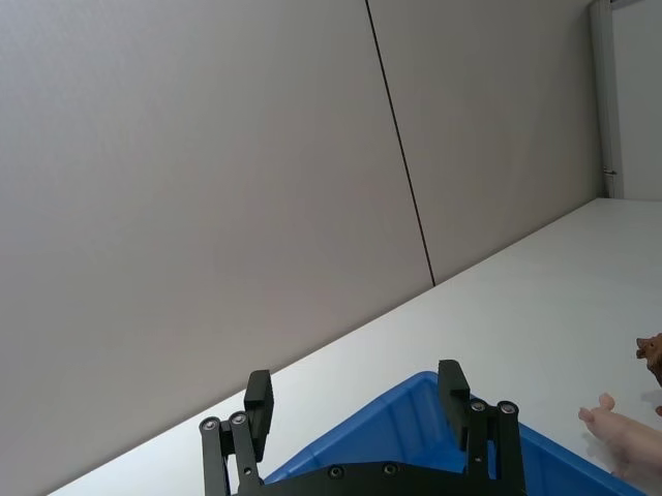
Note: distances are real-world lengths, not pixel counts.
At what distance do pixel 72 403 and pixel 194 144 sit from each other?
1.048 ft

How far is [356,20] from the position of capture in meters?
0.531

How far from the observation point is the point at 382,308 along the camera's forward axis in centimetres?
62.5

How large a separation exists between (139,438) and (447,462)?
1.180ft

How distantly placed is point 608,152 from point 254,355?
70.2cm

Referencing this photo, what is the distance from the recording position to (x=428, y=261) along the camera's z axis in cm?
65.0

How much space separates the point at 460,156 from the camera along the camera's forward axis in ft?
2.088

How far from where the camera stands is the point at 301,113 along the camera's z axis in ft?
1.709

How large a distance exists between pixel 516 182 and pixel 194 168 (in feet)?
1.718

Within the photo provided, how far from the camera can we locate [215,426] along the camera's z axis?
0.513 ft

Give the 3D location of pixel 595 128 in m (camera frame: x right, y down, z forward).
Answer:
(0.482, -0.208, 0.741)

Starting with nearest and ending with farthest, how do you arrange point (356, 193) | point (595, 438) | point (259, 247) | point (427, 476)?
point (427, 476) < point (595, 438) < point (259, 247) < point (356, 193)

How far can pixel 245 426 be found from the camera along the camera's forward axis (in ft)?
0.509

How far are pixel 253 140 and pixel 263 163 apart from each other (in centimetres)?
3.1

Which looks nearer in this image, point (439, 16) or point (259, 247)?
point (259, 247)

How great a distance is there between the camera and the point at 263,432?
16.1 cm

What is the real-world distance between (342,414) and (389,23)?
1.648 ft

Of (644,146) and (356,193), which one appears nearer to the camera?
(356,193)

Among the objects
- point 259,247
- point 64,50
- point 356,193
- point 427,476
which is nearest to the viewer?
point 427,476

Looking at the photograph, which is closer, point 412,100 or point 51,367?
point 51,367

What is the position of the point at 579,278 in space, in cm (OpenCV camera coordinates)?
(34.4, 5.1, 56.3)

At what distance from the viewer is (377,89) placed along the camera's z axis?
560 millimetres

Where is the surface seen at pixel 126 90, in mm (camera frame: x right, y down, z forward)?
(-221, -163, 434)
